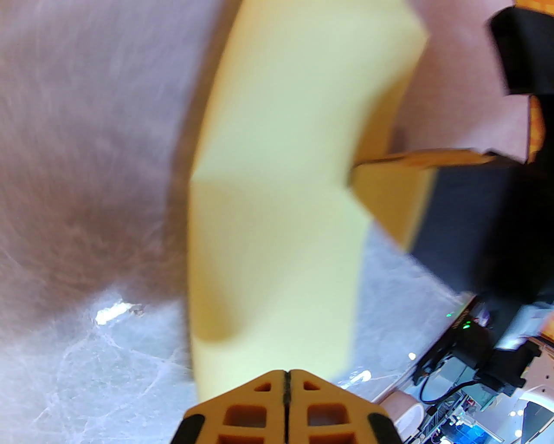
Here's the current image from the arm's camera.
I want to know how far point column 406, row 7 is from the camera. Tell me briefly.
Approximately 10.6 cm.
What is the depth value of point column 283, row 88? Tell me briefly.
About 9.5 cm from the camera.
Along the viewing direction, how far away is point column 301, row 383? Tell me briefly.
Around 7.8 cm.
